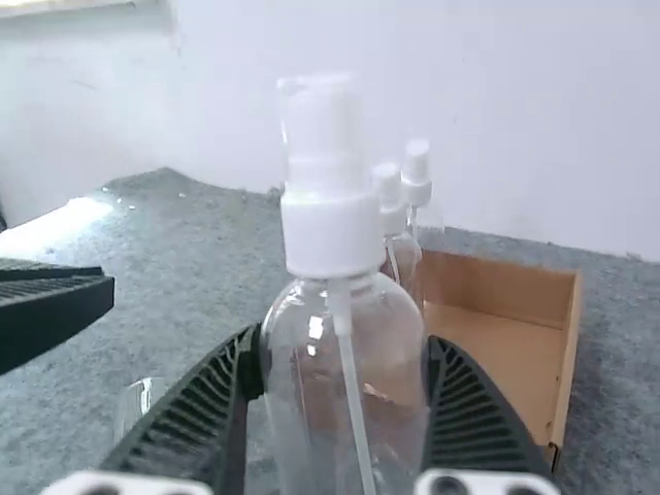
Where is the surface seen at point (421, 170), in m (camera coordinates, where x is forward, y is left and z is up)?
(0.334, -0.059, 0.056)

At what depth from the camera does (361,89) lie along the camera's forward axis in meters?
0.583

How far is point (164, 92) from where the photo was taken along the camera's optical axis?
0.758m

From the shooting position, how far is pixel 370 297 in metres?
0.109

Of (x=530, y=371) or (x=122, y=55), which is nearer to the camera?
(x=530, y=371)

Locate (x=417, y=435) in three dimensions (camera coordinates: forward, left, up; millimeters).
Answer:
(118, -20, -47)

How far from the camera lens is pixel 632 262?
0.480m

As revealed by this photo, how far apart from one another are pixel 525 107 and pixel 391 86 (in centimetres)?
15.5

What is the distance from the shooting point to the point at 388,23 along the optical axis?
519 millimetres

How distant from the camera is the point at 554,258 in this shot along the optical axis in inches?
20.42

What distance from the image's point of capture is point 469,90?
0.516 metres

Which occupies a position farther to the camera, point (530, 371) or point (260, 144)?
point (260, 144)

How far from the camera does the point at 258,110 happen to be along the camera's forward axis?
26.55 inches

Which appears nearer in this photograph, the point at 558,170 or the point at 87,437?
the point at 87,437

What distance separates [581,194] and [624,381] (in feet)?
0.741

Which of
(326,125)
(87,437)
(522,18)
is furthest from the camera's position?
(522,18)

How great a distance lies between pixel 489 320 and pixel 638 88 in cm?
25.9

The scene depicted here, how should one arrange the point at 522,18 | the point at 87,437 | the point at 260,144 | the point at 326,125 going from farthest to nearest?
the point at 260,144 → the point at 522,18 → the point at 87,437 → the point at 326,125

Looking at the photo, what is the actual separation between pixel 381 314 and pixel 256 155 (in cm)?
64.5

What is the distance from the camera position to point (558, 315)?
1.333 ft

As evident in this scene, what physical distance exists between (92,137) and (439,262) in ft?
2.651

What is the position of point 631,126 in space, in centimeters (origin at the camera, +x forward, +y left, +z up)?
(45.4, -28.5, 11.9)

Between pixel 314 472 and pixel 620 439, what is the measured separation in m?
0.287
